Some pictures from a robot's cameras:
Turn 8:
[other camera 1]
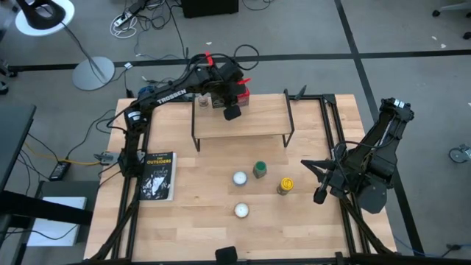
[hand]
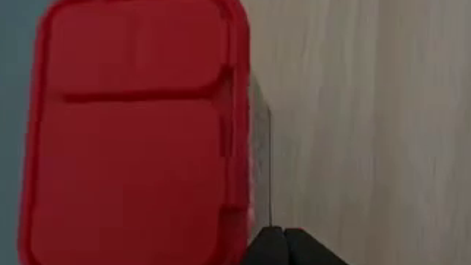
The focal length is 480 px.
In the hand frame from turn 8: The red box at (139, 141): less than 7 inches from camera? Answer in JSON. {"result": true}
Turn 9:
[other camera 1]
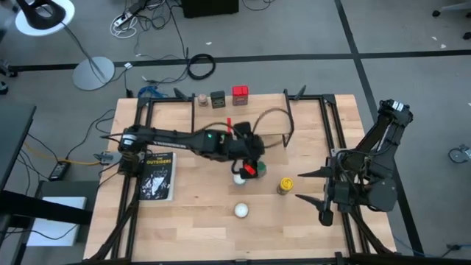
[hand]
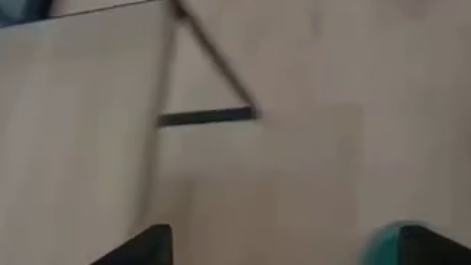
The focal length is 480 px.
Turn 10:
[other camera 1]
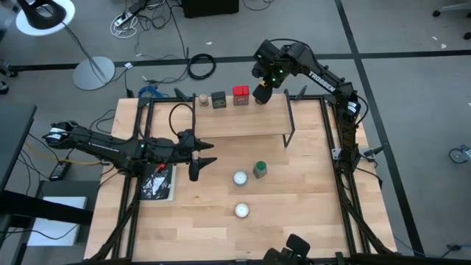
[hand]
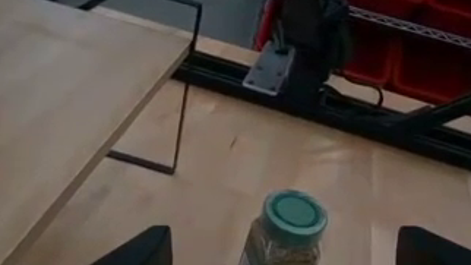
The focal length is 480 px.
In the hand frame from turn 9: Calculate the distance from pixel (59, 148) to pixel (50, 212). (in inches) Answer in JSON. {"result_in": 1.3}
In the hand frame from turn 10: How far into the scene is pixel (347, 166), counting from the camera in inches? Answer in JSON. {"result_in": 22.9}
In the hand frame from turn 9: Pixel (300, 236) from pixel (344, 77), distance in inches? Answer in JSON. {"result_in": 5.1}
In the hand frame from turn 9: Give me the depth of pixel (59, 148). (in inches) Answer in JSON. {"result_in": 9.6}
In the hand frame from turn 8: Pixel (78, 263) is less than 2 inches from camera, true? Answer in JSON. {"result": false}
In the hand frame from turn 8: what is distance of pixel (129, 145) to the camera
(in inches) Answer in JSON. {"result_in": 3.4}
